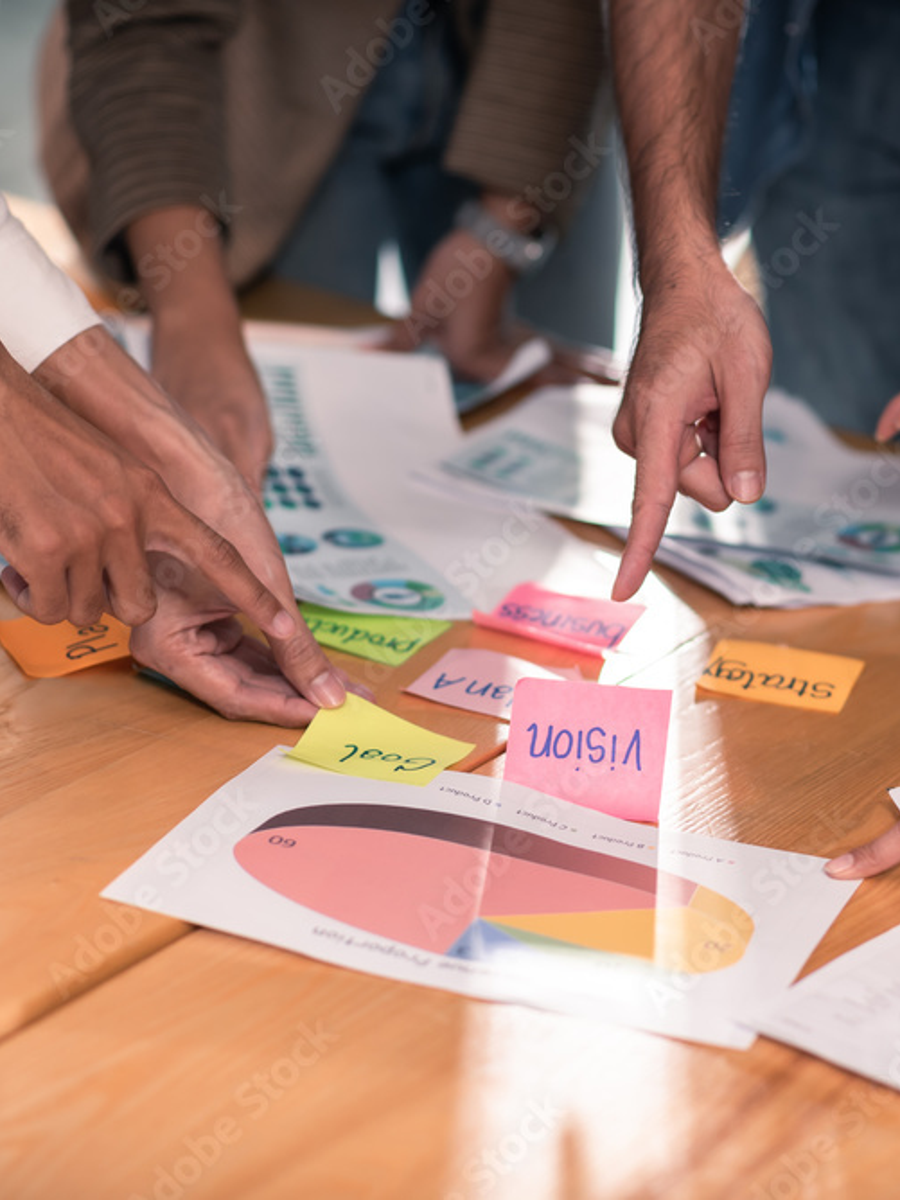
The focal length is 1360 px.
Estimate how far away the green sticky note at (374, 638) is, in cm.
95.5
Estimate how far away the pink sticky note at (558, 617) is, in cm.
98.6
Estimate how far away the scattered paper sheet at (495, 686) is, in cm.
90.7
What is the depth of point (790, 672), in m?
0.935
